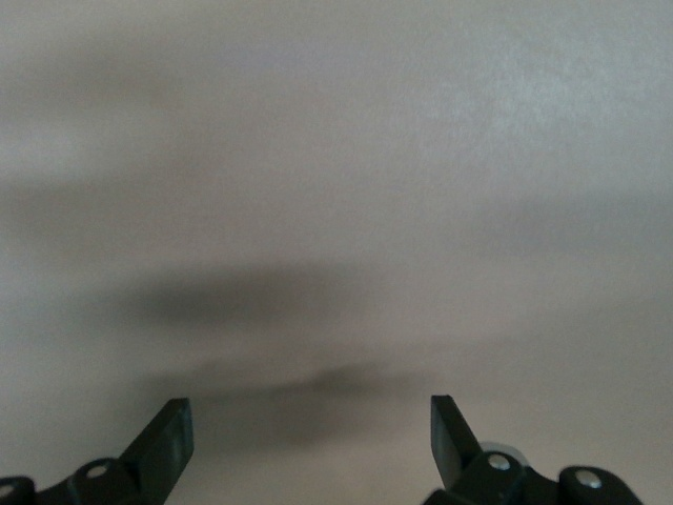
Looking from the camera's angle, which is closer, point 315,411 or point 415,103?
point 415,103

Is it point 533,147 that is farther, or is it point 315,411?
point 315,411

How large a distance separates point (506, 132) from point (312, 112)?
0.10 m

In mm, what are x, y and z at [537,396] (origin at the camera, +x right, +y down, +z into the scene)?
(110, 78, 223)

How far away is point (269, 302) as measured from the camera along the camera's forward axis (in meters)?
0.23

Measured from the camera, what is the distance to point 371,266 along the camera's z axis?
220 mm

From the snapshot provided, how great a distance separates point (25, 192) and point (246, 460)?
0.20 meters

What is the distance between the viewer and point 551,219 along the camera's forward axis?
0.21 m

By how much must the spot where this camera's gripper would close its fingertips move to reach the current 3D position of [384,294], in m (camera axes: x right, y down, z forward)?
(0.036, -0.038, 0.058)

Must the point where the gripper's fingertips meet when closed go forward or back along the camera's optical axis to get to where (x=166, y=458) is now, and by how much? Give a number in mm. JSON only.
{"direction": "back", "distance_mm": 38}

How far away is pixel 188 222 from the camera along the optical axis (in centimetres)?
22.2

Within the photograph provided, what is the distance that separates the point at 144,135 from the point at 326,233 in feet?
0.36

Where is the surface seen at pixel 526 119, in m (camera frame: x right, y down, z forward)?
(0.096, -0.069, 0.207)

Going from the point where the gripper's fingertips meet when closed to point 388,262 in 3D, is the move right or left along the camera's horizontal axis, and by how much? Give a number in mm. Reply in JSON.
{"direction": "right", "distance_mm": 38}

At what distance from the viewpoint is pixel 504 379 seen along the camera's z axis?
0.22m

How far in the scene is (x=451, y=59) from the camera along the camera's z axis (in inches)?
8.08

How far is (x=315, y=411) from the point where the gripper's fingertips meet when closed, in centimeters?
7.4

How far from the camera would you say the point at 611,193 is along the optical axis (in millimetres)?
208

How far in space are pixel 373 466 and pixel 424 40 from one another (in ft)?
0.77

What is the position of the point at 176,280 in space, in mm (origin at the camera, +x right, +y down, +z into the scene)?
(-91, 15, 226)

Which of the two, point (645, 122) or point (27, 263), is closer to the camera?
point (645, 122)

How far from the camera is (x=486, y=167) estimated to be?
0.21 metres

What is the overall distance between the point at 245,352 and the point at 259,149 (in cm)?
11.2

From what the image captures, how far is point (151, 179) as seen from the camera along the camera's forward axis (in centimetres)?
22.0

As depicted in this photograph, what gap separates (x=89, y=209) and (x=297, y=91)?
0.431 feet
